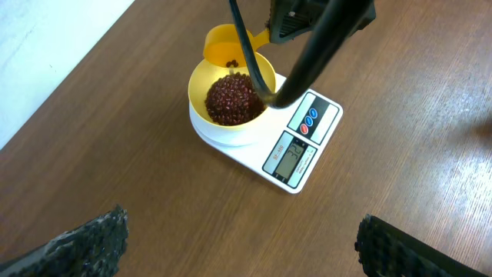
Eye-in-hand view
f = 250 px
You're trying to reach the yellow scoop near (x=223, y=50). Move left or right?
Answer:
left
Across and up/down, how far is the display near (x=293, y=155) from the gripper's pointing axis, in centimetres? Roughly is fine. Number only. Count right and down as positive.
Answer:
(7, 11)
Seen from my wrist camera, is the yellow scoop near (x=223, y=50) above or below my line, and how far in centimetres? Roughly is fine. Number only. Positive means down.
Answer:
-4
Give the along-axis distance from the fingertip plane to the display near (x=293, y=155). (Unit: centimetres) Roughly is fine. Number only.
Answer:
24
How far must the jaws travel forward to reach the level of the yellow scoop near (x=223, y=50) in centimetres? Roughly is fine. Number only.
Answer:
24
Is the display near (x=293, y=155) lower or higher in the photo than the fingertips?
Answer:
higher
